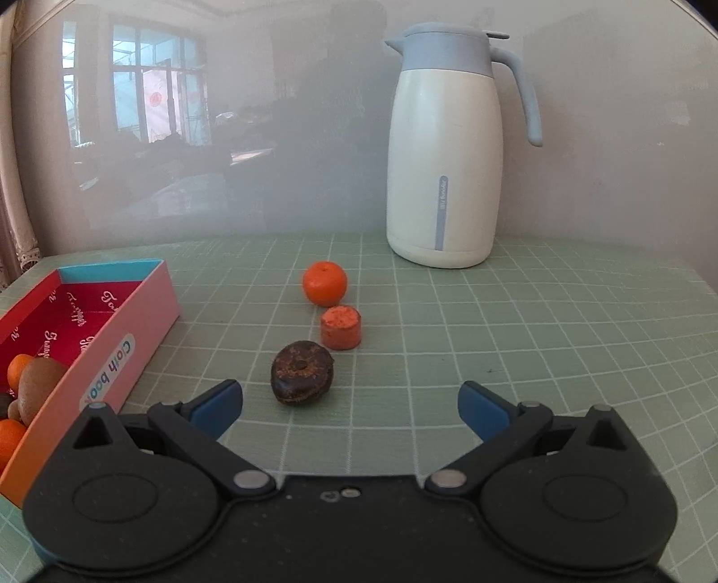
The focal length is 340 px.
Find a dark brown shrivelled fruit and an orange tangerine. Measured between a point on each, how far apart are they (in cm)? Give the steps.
Dark brown shrivelled fruit: at (302, 372), depth ≈ 19.9 cm
Orange tangerine: at (324, 283), depth ≈ 27.9 cm
Difference in the image plane ≈ 6.0 cm
Depth difference = 27.9 − 19.9 = 8.0 cm
Total distance = √(difference in the image plane² + depth difference²) = √(6.0² + 8.0²) = 10.0 cm
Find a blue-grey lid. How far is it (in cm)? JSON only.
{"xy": [447, 52], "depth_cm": 24.4}
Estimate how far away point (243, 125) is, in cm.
39.9
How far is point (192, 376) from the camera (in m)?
0.23
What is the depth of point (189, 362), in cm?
23.9
